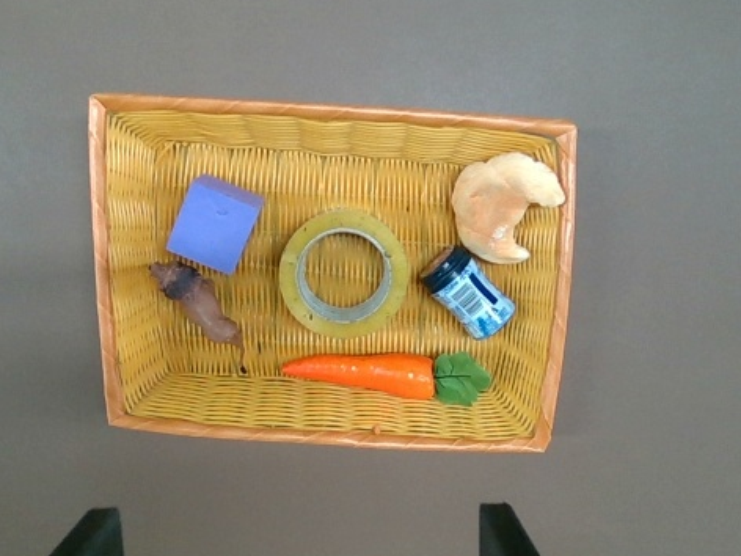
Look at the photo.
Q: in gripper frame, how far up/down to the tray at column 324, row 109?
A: up: 6.6 inches
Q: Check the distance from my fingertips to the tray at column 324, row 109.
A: 14.8 inches
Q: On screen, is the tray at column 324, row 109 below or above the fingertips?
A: above
